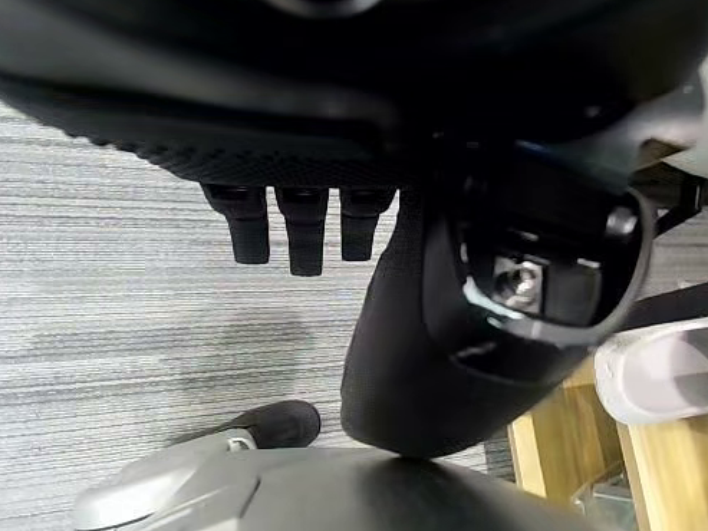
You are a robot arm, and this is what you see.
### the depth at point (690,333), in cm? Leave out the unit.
39.3

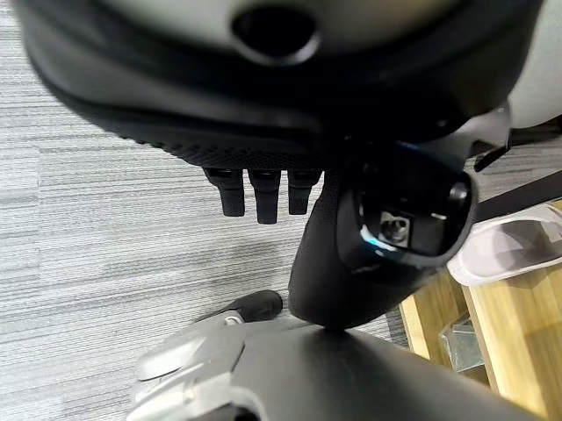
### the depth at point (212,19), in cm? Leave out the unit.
4.0

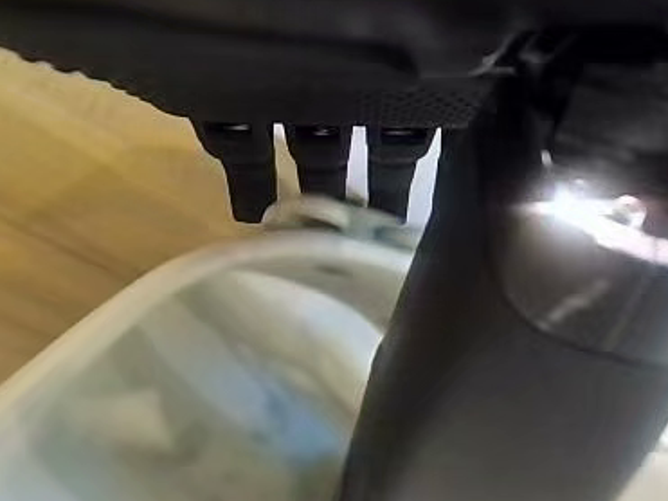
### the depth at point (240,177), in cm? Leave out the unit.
15.0

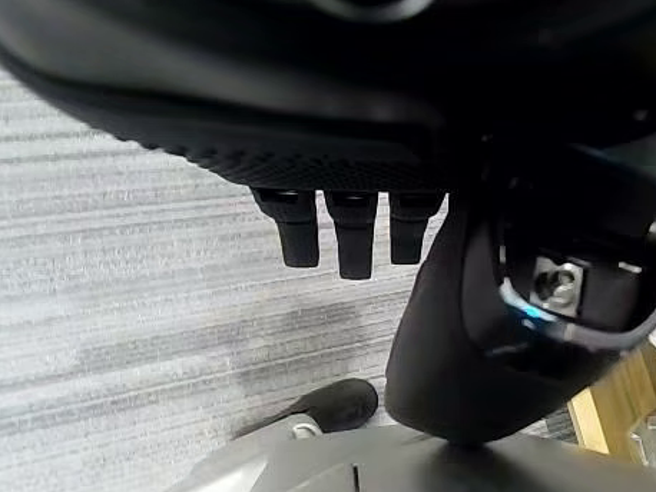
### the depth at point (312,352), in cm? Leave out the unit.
56.5

